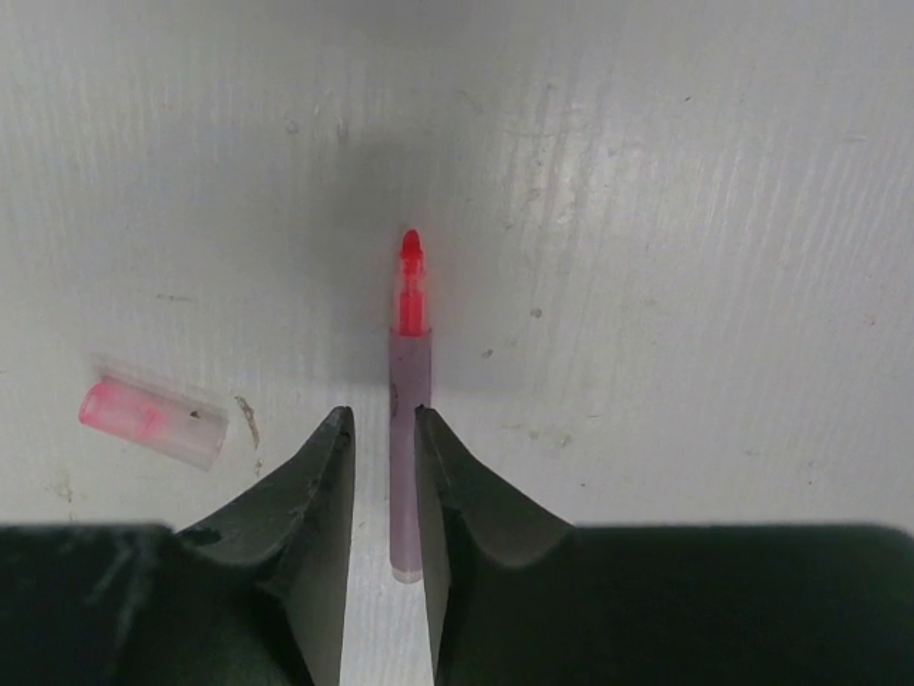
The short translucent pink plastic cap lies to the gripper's left.
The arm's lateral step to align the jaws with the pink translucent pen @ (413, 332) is 7 millimetres right.
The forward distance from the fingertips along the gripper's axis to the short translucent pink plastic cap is 11 millimetres.
